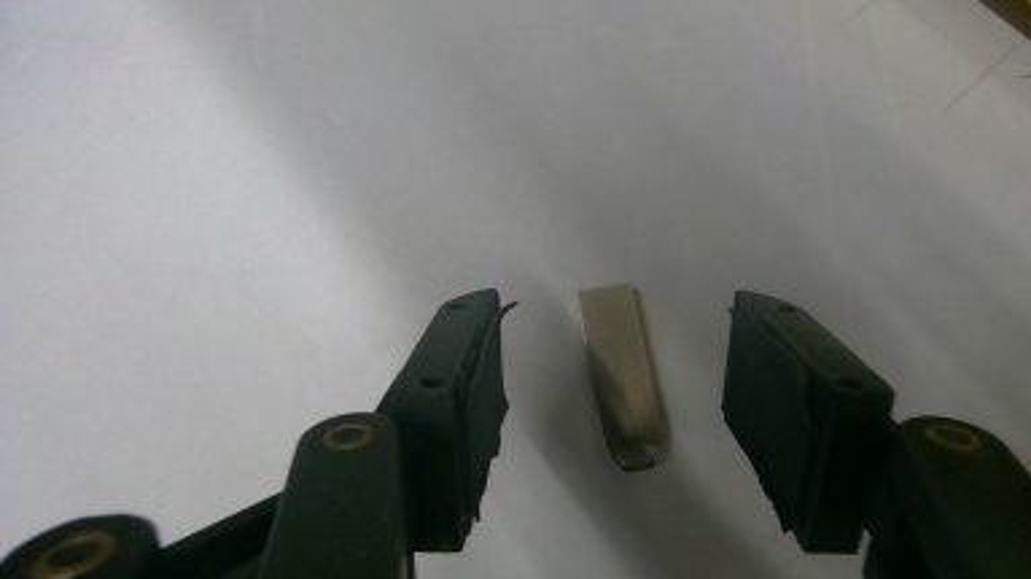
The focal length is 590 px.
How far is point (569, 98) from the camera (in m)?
0.14
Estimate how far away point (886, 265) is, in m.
0.13
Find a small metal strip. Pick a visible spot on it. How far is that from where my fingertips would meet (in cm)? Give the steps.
Where the fingertips would meet: at (616, 357), depth: about 11.2 cm
Small metal strip: at (623, 381), depth: about 12.2 cm
Forward = object depth - fingertip depth = 12.2 - 11.2 = 1.0 cm
Right of the fingertips: about 0.2 cm
Down from the fingertips: about 0.6 cm
Total distance = sqrt(forward^2 + right^2 + down^2) = sqrt(1.0^2 + 0.2^2 + 0.6^2) = 1.2 cm
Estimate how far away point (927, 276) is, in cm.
12.6
